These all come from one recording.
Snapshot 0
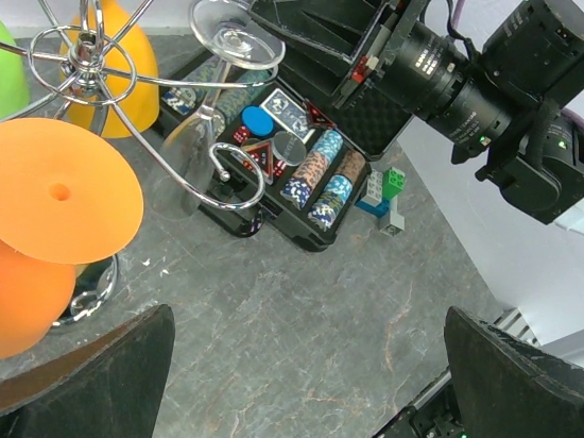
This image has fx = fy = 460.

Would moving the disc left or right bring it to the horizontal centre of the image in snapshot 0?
Right

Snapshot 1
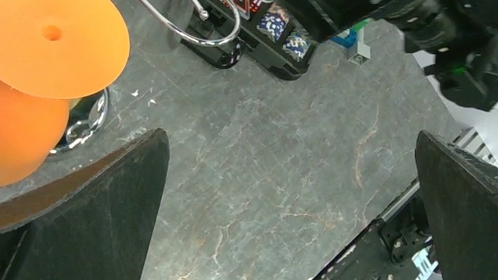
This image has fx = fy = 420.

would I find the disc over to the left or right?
Left

